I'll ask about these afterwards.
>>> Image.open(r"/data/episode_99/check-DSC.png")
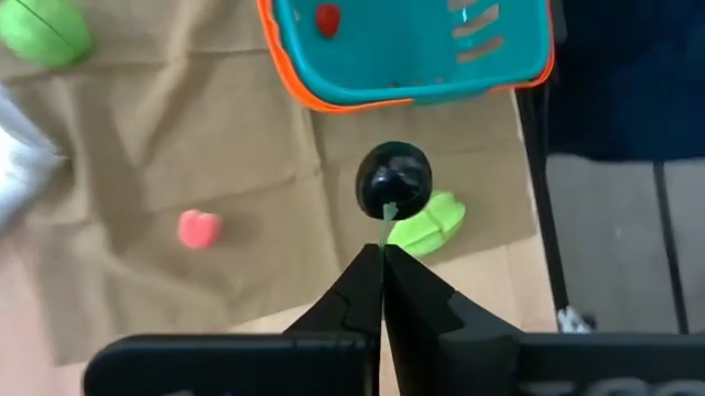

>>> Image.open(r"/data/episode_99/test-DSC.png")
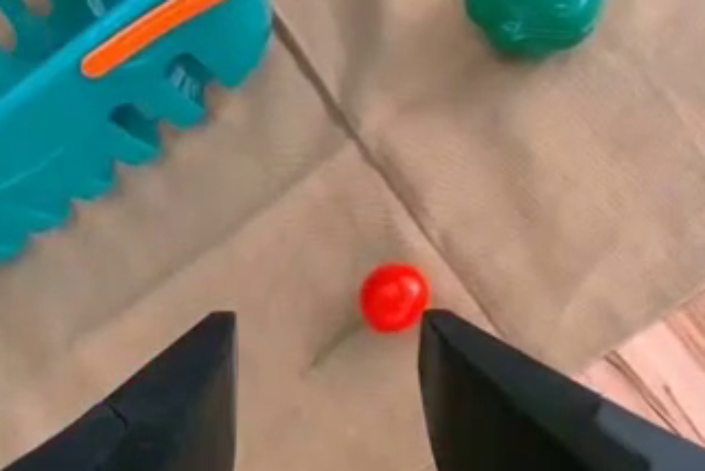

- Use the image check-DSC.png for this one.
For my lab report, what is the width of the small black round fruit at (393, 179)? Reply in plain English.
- Measured across, the small black round fruit at (393, 179) comes to 2.3 cm.
